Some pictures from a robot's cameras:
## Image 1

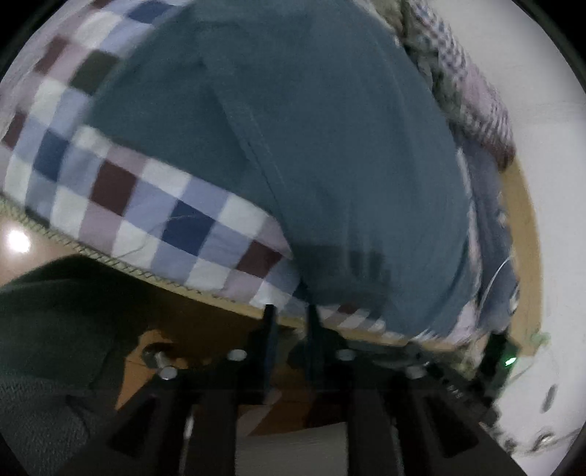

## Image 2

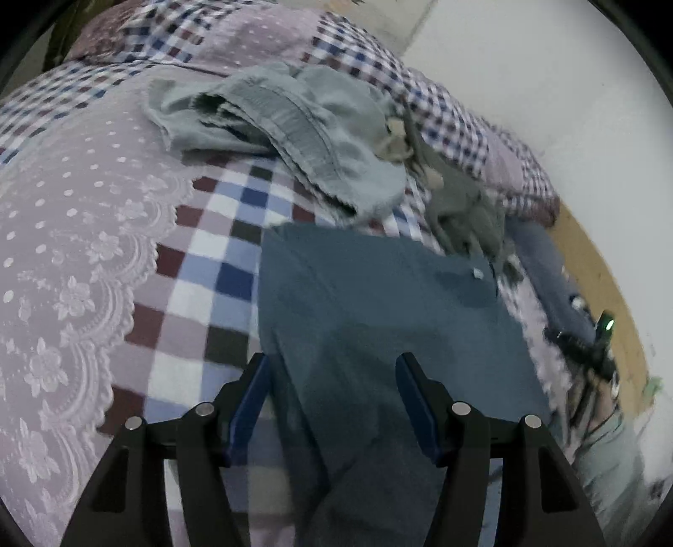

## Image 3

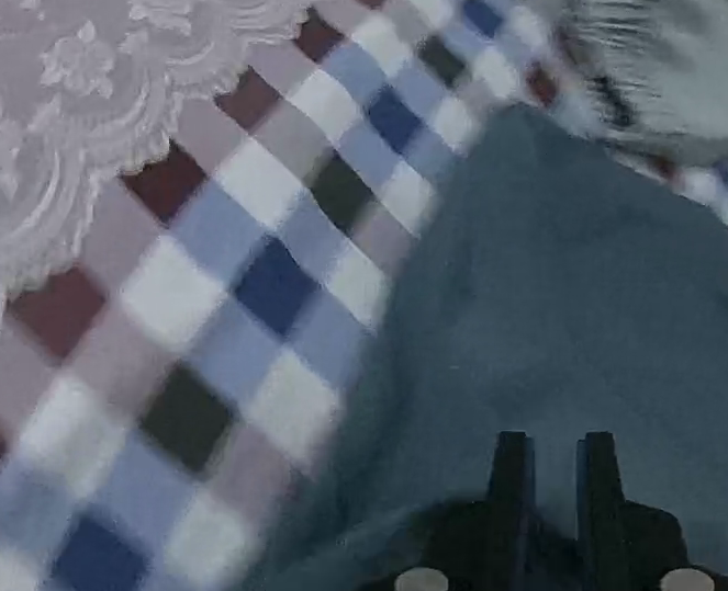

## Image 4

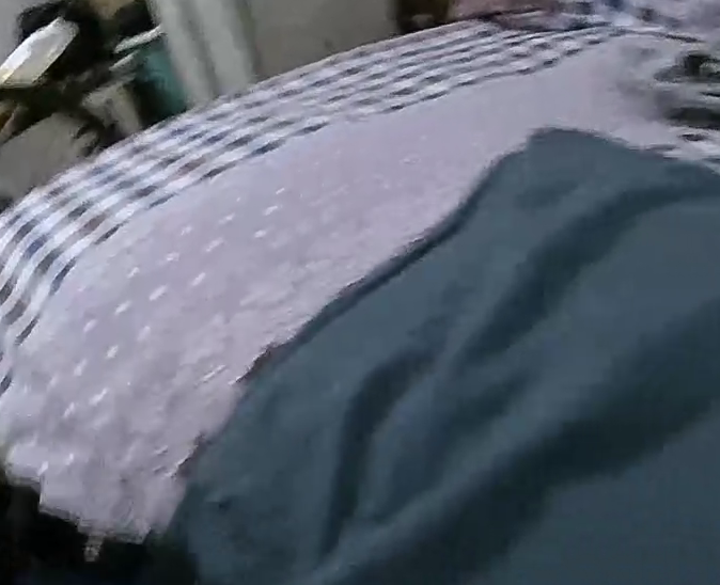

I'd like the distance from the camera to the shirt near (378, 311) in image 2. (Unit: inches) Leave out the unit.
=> 7.9
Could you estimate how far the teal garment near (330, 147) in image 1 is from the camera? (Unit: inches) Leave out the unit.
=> 4.7
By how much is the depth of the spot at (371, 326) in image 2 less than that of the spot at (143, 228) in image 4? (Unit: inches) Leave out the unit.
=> 10.3
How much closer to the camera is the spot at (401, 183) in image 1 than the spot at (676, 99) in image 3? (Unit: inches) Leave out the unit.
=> 7.7
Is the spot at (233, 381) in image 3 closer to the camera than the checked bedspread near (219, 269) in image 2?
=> no
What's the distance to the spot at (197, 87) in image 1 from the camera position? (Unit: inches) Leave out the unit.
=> 3.0
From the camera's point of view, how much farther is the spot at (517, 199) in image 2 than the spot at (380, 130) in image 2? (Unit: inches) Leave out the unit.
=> 16.8
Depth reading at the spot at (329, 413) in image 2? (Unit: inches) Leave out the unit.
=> 4.6
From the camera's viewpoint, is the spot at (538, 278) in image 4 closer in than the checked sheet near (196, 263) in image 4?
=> yes
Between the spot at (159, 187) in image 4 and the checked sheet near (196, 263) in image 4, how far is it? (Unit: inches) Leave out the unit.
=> 7.2
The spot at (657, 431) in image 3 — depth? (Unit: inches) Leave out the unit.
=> 11.0
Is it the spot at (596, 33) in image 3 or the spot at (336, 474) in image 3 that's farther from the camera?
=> spot at (596, 33) in image 3
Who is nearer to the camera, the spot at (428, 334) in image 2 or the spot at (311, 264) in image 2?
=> spot at (311, 264) in image 2
